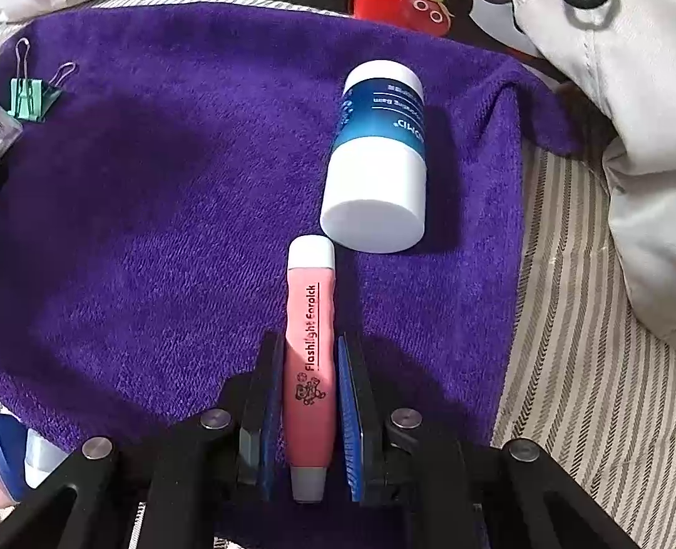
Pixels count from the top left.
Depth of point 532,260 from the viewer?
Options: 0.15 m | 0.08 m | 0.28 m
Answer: 0.15 m
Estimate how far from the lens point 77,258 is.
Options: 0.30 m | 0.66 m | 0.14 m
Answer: 0.14 m
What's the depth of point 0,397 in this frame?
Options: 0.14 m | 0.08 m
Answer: 0.08 m
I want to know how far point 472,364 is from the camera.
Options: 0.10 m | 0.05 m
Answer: 0.10 m
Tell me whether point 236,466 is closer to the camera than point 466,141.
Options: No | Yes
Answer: Yes
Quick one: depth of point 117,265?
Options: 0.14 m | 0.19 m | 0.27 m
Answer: 0.14 m
